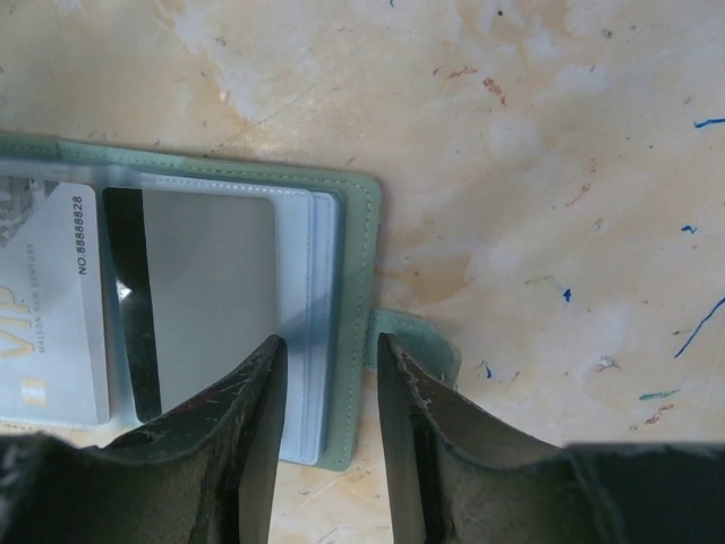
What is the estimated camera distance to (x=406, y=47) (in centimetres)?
12.9

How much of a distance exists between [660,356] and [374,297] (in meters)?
0.088

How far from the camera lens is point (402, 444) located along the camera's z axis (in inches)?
3.52

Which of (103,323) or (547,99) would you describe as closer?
(547,99)

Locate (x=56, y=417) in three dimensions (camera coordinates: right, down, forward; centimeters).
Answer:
(-10.9, 5.2, 16.8)

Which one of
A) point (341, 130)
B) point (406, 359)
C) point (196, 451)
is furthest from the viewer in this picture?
point (341, 130)

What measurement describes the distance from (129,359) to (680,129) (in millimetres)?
176

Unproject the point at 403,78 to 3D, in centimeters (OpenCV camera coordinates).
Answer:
(1.1, -5.2, 13.1)

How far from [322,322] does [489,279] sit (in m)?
0.052

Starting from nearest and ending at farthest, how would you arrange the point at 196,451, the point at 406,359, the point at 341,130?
the point at 196,451 < the point at 406,359 < the point at 341,130

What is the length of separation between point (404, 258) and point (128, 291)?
0.286ft

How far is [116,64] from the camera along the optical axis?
0.139 metres

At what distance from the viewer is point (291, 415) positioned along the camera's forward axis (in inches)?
6.33

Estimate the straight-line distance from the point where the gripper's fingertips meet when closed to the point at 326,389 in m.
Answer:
0.019

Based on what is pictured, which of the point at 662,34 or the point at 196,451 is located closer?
the point at 196,451

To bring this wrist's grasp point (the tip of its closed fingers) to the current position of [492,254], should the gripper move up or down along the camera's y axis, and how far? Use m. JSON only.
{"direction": "up", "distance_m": 0.027}

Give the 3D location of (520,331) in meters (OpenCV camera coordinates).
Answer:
(0.048, 0.018, 0.151)

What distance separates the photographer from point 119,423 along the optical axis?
0.565 ft

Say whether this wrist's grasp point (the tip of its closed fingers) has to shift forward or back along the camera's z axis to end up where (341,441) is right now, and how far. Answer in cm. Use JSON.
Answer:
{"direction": "forward", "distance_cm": 2.3}

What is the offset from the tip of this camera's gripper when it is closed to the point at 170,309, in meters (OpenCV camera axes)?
(-0.051, -0.010, 0.004)

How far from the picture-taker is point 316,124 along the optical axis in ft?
0.453

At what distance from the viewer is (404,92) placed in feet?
0.435

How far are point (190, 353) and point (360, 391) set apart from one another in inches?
2.26

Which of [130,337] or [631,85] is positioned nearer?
[631,85]

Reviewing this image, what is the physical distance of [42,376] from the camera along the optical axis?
0.533ft

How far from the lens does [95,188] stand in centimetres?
14.2

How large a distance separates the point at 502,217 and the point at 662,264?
0.046m
